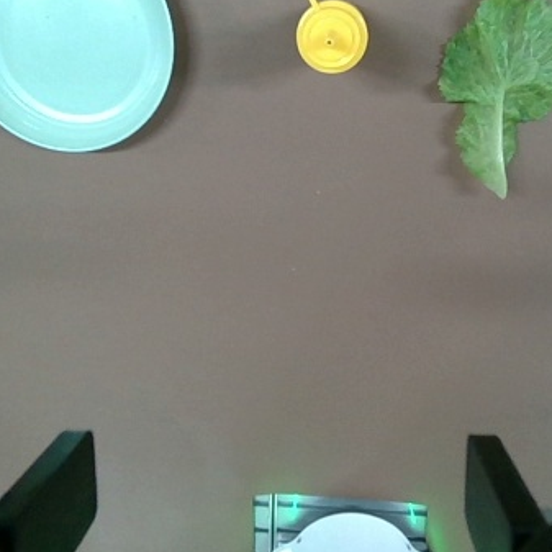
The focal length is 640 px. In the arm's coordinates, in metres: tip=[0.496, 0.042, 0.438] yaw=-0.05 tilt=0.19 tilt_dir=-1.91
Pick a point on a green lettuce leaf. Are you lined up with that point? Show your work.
Green lettuce leaf: at (508, 77)
Where the gripper would land: (336, 143)
Offset right in the image: about 0.148 m
Offset up in the image: about 0.059 m
Image right, in the arm's axes = (cos(yaw), sin(yaw)) = (cos(-0.05), sin(-0.05)) = (0.999, -0.050)
Image up, in the arm's axes = (-sin(yaw), cos(yaw)) = (0.050, 0.999)
Move = offset right * image right + offset up * image up = 0.148 * (0.999, -0.050) + 0.059 * (0.050, 0.999) = (0.151, 0.052) m
New position = tip + move = (0.496, 0.042) + (0.151, 0.052) = (0.647, 0.094) m
Distance to move = sqrt(0.151^2 + 0.052^2) = 0.160 m
Lined up (within 0.02 m)? 0.160 >= 0.02, so no
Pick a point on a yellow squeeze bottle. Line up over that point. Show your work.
Yellow squeeze bottle: at (333, 36)
Where the gripper would land: (336, 143)
Offset right in the image: about 0.003 m
Offset up in the image: about 0.097 m
Image right, in the arm's axes = (cos(yaw), sin(yaw)) = (cos(-0.05), sin(-0.05)) = (0.999, -0.050)
Image up, in the arm's axes = (-sin(yaw), cos(yaw)) = (0.050, 0.999)
Move = offset right * image right + offset up * image up = 0.003 * (0.999, -0.050) + 0.097 * (0.050, 0.999) = (0.008, 0.097) m
New position = tip + move = (0.496, 0.042) + (0.008, 0.097) = (0.504, 0.139) m
Distance to move = sqrt(0.008^2 + 0.097^2) = 0.097 m
Already lined up (within 0.02 m)? 0.097 >= 0.02, so no
